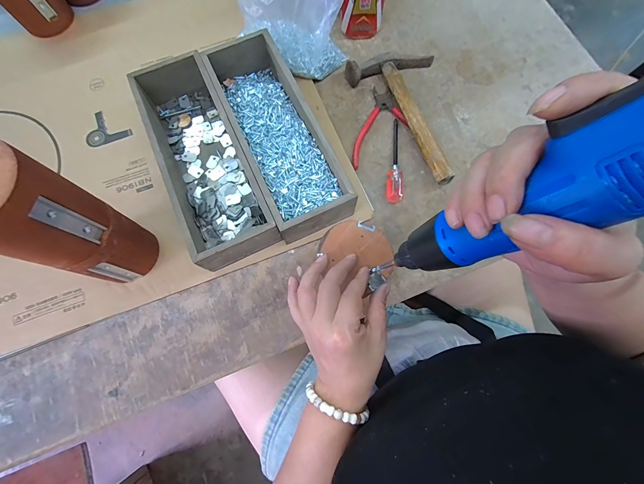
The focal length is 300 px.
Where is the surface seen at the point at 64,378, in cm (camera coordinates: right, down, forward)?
(-31.4, 16.6, 36.2)

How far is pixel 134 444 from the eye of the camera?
931 mm

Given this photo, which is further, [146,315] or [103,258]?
[146,315]

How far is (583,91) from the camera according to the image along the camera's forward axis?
0.372 ft

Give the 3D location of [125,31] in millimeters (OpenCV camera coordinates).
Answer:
(-329, -353, 497)

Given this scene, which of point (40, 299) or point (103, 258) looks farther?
point (40, 299)

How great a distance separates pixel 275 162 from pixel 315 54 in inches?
7.66

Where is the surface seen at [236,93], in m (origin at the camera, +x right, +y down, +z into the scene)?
(-0.124, -0.215, 0.431)

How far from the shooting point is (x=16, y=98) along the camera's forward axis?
45.7 cm

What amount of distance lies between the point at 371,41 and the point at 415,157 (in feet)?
0.74

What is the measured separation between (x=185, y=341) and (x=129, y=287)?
0.10m

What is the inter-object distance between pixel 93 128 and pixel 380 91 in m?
0.44

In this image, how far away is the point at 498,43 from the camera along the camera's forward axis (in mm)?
498

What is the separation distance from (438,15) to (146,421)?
1298 millimetres

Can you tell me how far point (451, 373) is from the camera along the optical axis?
0.782 ft

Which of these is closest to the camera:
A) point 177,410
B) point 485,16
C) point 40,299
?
point 40,299

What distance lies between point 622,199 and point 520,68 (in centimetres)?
50.2

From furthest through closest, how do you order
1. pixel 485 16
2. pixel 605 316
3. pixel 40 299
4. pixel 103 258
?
pixel 485 16, pixel 40 299, pixel 103 258, pixel 605 316

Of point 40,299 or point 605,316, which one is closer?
point 605,316

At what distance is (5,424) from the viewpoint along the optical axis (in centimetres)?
34.9

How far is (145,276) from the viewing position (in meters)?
0.38

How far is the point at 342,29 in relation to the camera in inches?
19.33

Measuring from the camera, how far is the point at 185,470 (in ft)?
2.98
